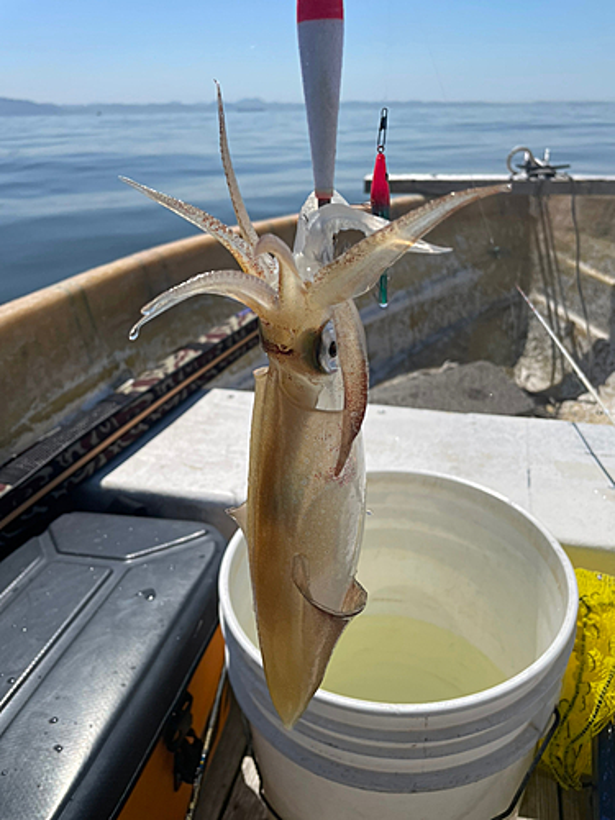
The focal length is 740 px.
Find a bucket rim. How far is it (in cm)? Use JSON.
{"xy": [428, 706], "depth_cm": 57.7}
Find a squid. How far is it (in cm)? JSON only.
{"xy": [304, 412], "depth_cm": 39.9}
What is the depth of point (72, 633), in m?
0.837
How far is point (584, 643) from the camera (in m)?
0.856
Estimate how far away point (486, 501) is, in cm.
81.1
